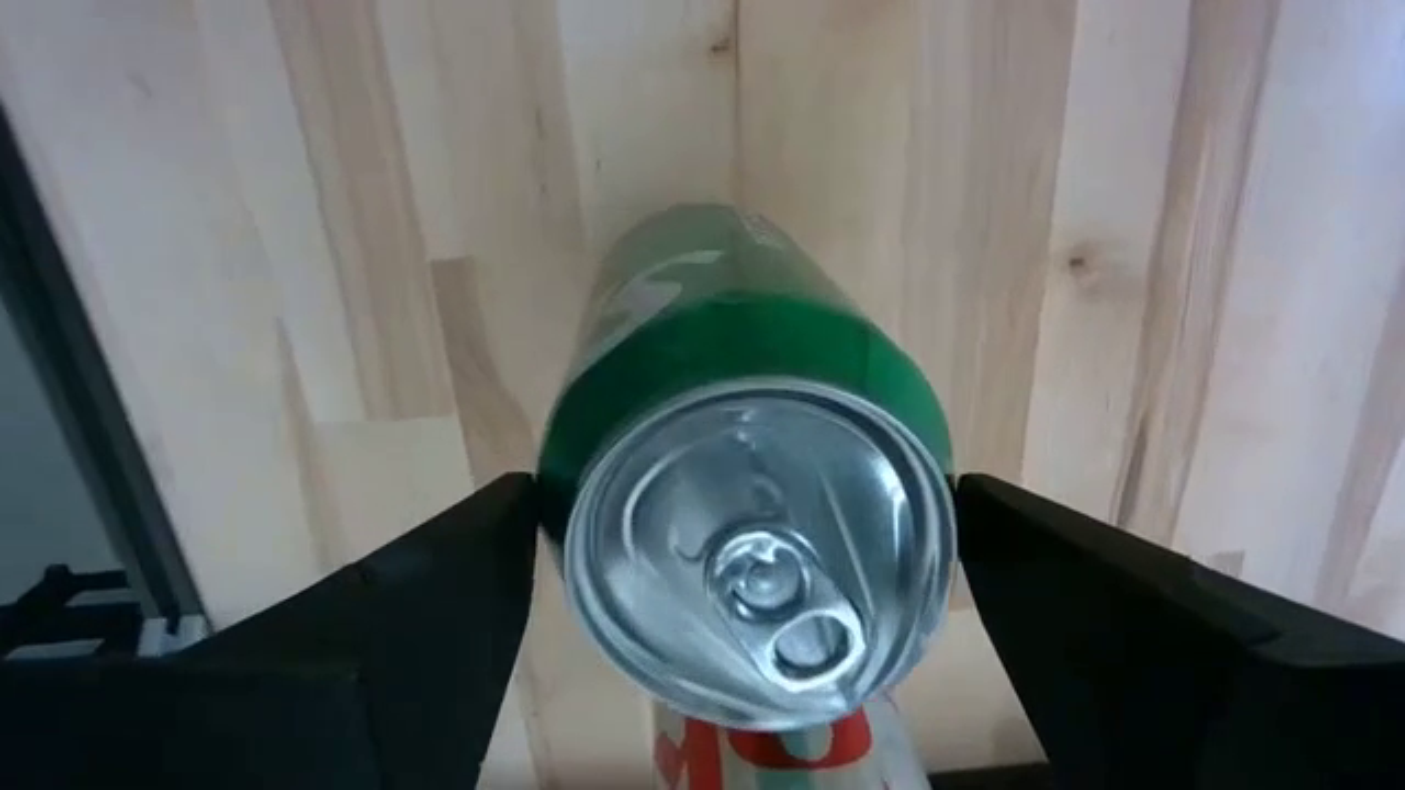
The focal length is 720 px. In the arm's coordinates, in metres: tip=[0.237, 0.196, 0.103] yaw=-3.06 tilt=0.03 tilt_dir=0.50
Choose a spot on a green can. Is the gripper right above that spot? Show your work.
Green can: pixel (756, 527)
Spot straight below the gripper: (766, 508)
Offset right in the image: about -0.003 m
Offset up in the image: about 0.007 m (measured parallel to the ground, though from here the point appears below the landing spot)
Image right, in the arm's axes = (cos(yaw), sin(yaw)) = (cos(-3.06), sin(-3.06)) = (-0.997, -0.082)
Image up, in the arm's axes = (-sin(yaw), cos(yaw)) = (0.082, -0.997)
Move = offset right * image right + offset up * image up = -0.003 * (-0.997, -0.082) + 0.007 * (0.082, -0.997) = (0.004, -0.007) m
Target = tip + move = (0.237, 0.196) + (0.004, -0.007) = (0.241, 0.189) m
Length of the move = sqrt(0.004^2 + (-0.007)^2) = 0.008 m
Lined up (within 0.02 m)? 0.008 < 0.02, so yes
